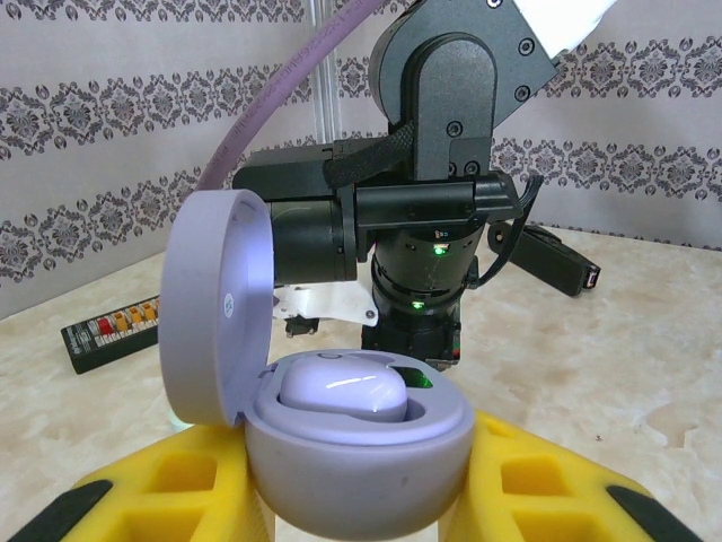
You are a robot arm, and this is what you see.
the open case near (x=361, y=457) camera range - 6 cm.
point (x=193, y=225) camera range - 6 cm.
point (x=436, y=314) camera range - 27 cm.
point (x=652, y=418) camera range - 31 cm.
